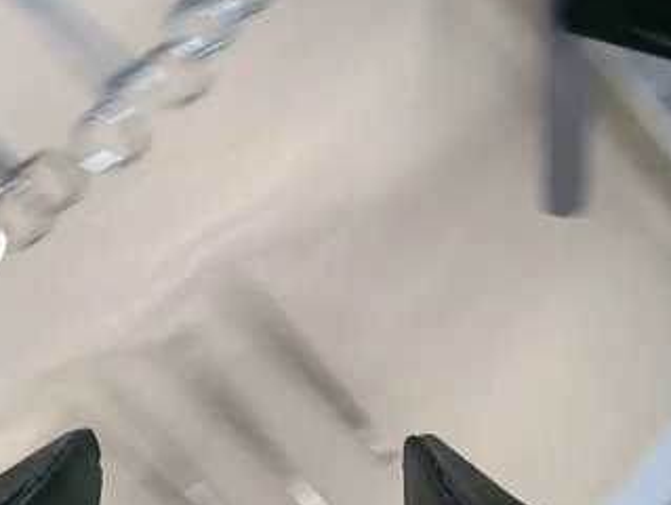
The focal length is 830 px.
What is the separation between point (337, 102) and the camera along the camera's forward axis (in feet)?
1.410

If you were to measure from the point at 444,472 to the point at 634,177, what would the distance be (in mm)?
389

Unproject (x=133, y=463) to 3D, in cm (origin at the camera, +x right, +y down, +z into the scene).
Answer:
(-9.7, 10.1, 38.5)

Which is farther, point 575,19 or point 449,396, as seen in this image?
point 449,396

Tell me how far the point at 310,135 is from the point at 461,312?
120mm

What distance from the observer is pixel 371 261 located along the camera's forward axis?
42.6 centimetres

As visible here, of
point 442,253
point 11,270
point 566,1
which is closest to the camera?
point 566,1

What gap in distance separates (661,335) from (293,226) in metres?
0.217

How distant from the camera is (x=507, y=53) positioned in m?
0.457

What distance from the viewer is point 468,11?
1.488ft

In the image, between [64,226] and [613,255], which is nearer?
[64,226]

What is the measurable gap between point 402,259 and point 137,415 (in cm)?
15.5

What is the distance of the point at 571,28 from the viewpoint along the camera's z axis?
0.519ft

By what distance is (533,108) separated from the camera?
0.459 meters

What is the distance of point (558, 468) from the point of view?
44.5 cm

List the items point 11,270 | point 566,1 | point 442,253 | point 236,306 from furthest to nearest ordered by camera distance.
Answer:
point 442,253 → point 236,306 → point 11,270 → point 566,1

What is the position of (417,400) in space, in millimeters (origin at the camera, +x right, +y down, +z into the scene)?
(42, 77, 426)

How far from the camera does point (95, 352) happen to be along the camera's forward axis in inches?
15.18

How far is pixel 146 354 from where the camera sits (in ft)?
1.284

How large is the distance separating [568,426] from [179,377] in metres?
0.212

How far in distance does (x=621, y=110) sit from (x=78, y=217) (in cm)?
28.2

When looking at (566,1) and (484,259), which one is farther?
(484,259)

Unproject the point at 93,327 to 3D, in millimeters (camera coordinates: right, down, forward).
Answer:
(-115, 35, 386)
